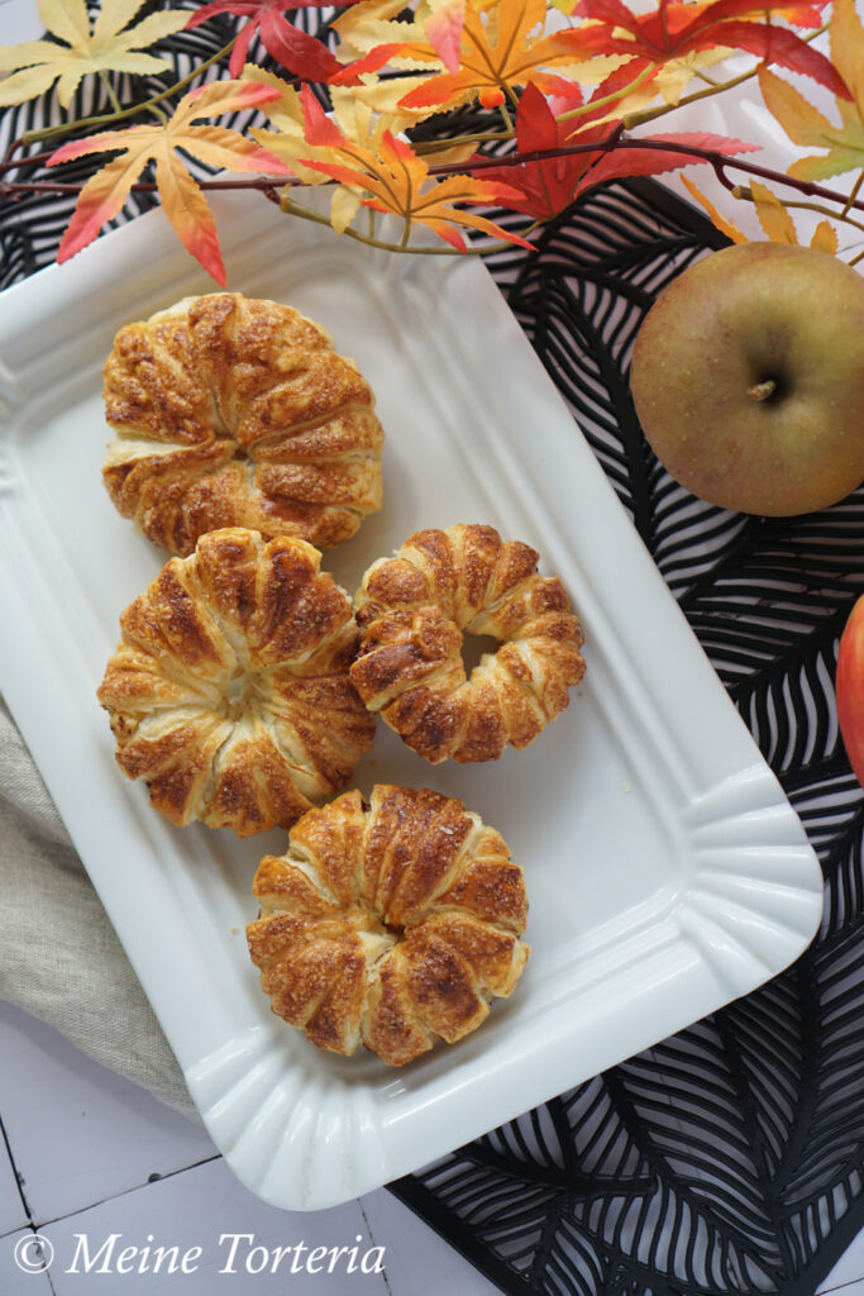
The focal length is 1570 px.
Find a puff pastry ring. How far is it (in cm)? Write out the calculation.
Position in the image: (388, 924)
Opposite edges: (265, 991), (507, 857)
Size in pixels = sqrt((507 - 265)^2 + (991 - 857)^2) = 277 px
True size: about 8.0 cm
Distance from the camera = focal length * true size / size in pixels = 1570 * 8.0 / 277 = 45.3 cm
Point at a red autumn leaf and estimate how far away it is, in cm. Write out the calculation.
Position in the image: (585, 166)
Opposite edges: (478, 174), (755, 146)
Size in pixels = sqrt((755 - 478)^2 + (174 - 146)^2) = 278 px
True size: about 8.1 cm
Distance from the camera = focal length * true size / size in pixels = 1570 * 8.1 / 278 = 45.7 cm
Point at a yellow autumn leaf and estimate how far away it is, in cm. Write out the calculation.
Position in the image: (292, 123)
Opposite edges: (267, 118), (472, 147)
Size in pixels = sqrt((472 - 267)^2 + (147 - 118)^2) = 207 px
True size: about 5.9 cm
Distance from the camera = focal length * true size / size in pixels = 1570 * 5.9 / 207 = 44.7 cm
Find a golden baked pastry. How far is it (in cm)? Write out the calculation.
Position in the image: (238, 684)
Opposite edges: (230, 825), (247, 530)
Size in pixels = sqrt((247 - 230)^2 + (825 - 530)^2) = 295 px
True size: about 8.6 cm
Distance from the camera = focal length * true size / size in pixels = 1570 * 8.6 / 295 = 45.8 cm
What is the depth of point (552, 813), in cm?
48.6
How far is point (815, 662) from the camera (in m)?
0.50
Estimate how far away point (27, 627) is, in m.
0.49
